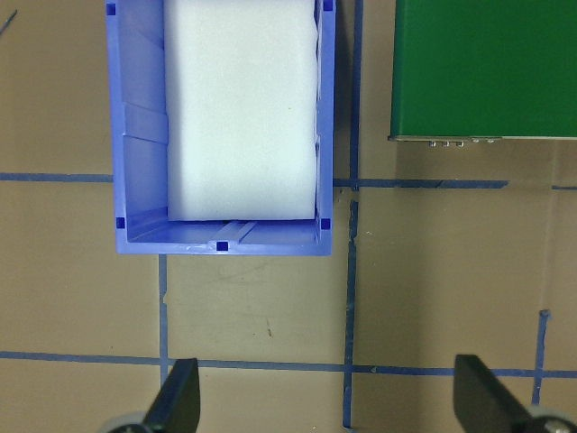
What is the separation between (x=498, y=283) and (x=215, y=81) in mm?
418

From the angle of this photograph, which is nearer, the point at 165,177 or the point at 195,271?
the point at 165,177

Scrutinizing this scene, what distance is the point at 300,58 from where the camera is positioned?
466mm

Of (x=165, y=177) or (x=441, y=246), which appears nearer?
(x=165, y=177)

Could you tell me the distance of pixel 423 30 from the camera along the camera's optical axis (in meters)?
0.418

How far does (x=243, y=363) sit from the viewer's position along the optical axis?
54.8 cm

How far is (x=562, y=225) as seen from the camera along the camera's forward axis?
1.652 feet

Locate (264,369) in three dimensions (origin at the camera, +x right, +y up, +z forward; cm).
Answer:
(-3.6, -20.0, 54.7)

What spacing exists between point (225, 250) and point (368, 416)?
0.324 meters

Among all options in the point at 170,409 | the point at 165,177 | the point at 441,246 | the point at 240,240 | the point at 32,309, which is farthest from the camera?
the point at 32,309

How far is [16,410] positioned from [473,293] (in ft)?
2.086

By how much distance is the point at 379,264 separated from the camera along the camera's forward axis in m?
0.522

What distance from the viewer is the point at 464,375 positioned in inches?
5.18

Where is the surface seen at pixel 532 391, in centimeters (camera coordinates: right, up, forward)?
(30.6, -22.3, 53.0)

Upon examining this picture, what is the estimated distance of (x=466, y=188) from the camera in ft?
1.655

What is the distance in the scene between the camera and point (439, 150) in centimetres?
50.1

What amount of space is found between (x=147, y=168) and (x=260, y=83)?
0.514 ft

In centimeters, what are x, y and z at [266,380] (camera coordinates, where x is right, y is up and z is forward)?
(-3.4, -21.5, 54.9)

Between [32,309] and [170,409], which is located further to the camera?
[32,309]

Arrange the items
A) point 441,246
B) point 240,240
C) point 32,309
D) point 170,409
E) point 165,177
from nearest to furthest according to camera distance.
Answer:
point 170,409
point 240,240
point 165,177
point 441,246
point 32,309

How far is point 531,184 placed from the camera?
500 mm

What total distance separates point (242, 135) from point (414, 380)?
376 mm

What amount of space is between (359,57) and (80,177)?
0.377 meters
